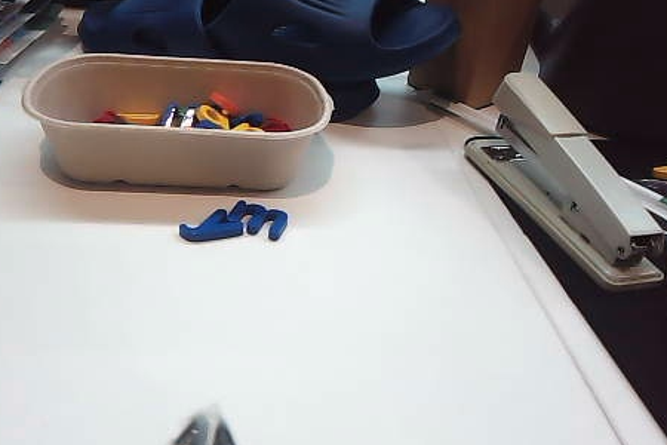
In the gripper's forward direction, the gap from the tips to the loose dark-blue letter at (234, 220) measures 25.4 cm.
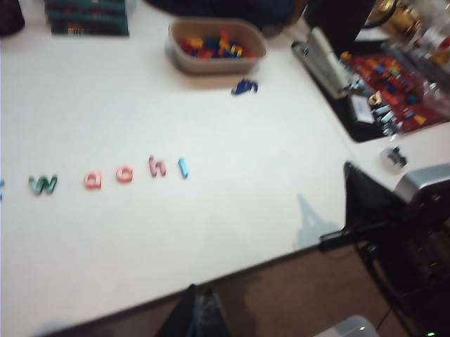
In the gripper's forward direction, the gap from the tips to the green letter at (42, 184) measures 28.0 cm.
